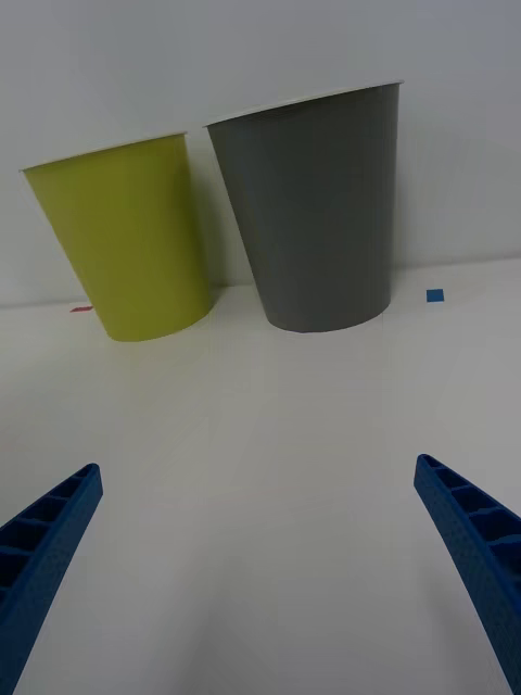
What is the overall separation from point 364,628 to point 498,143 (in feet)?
1.788

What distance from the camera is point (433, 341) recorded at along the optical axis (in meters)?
0.419

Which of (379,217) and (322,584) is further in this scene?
(379,217)

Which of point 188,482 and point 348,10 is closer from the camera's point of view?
point 188,482

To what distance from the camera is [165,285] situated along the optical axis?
533 mm

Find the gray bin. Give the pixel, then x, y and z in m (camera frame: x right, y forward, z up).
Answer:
(316,207), at (0.055, 0.411, 0.136)

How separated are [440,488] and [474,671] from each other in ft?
0.385

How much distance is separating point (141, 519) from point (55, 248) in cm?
59.3

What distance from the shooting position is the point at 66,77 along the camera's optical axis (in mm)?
573

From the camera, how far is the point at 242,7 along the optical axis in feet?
1.612

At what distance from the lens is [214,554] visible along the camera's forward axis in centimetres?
25.5

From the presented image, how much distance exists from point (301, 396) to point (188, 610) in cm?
19.8

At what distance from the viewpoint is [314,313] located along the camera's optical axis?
1.555 feet

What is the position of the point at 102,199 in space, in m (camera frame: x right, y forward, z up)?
(-0.170, 0.460, 0.162)

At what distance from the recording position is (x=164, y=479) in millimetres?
321

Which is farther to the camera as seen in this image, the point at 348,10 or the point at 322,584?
the point at 348,10

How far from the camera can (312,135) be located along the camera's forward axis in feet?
1.226

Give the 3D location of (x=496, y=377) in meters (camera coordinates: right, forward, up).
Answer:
(0.196, 0.350, -0.024)

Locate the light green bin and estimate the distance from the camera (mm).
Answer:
(136, 244), 497 mm
